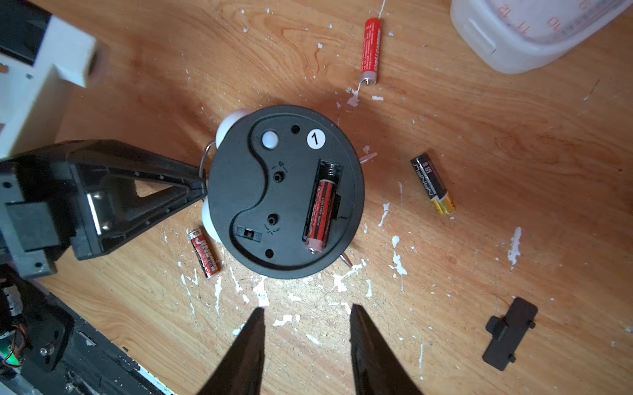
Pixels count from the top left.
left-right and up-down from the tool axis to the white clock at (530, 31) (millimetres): right 148 / up 112
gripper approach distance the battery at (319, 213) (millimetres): 67
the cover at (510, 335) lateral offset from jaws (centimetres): right 16
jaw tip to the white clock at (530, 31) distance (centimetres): 22
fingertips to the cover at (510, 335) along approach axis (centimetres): 5
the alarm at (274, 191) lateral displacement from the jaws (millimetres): left 27
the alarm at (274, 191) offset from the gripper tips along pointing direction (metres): 0.08
